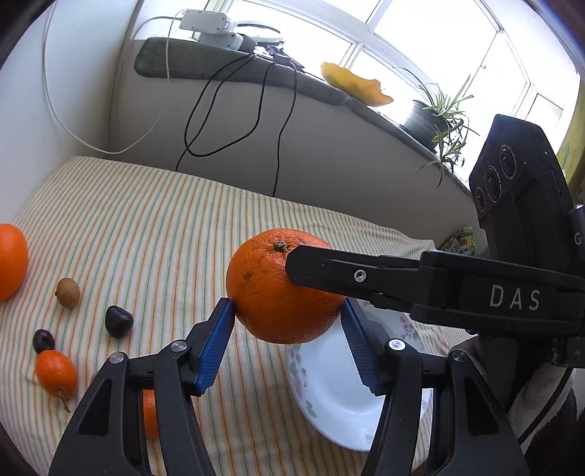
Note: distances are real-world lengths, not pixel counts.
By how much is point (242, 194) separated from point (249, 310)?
0.237m

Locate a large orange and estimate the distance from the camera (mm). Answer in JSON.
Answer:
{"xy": [282, 289], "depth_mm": 106}

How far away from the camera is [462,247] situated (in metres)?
0.686

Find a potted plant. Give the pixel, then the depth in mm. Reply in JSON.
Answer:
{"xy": [436, 116], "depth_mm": 398}

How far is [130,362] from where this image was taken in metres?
0.061

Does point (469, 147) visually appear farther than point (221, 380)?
Yes

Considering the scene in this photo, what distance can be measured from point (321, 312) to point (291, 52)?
120.9cm

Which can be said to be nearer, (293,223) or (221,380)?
(221,380)

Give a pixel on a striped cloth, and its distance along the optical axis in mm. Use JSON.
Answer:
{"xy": [153, 227], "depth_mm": 214}

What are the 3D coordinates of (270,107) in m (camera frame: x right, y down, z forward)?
(-0.031, -0.248, 0.354)

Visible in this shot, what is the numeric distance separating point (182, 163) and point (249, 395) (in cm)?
41.7

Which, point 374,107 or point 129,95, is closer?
point 129,95

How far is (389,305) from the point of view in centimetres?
6.6

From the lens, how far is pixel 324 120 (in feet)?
1.281

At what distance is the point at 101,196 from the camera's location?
0.661 ft

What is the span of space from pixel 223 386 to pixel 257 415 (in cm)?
3.5

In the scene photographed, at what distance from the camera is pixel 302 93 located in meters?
0.346

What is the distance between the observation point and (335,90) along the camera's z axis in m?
0.353

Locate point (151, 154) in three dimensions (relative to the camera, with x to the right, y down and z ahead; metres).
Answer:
(-0.269, -0.176, 0.357)

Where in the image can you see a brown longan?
[68, 292]

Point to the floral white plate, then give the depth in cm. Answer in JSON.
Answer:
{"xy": [339, 410], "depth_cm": 15.2}

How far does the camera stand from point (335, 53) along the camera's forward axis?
0.825 m
